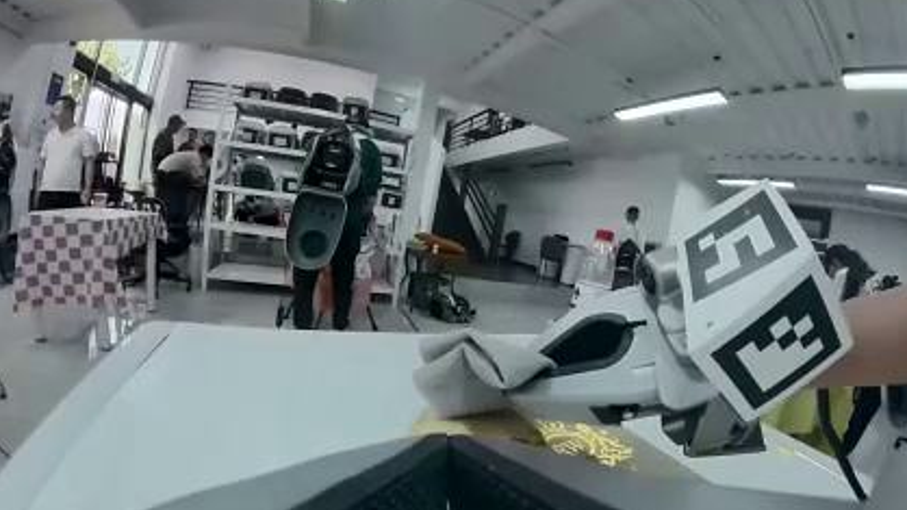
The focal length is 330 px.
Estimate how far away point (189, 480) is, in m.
0.174
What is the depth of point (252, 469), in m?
0.208
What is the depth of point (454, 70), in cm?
381.5
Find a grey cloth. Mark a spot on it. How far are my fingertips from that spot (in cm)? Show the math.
Where the fingertips would meet: at (468, 425), depth ≈ 11.0 cm
Grey cloth: at (469, 370), depth ≈ 21.4 cm
Forward = object depth - fingertip depth = 21.4 - 11.0 = 10.4 cm
Right of the fingertips ≈ 0.8 cm
Down from the fingertips ≈ 1.1 cm
Straight-line distance = sqrt(forward^2 + right^2 + down^2) = sqrt(10.4^2 + 0.8^2 + 1.1^2) = 10.5 cm
